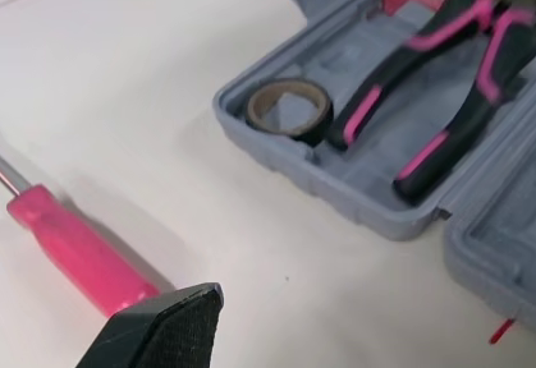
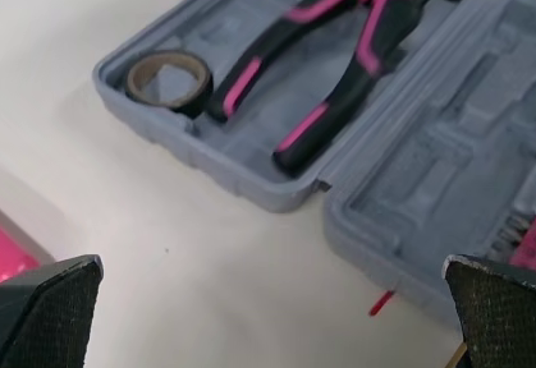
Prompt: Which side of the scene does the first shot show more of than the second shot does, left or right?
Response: left

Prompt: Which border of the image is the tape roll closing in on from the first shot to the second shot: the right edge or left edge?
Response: left edge

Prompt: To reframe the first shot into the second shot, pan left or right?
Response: right

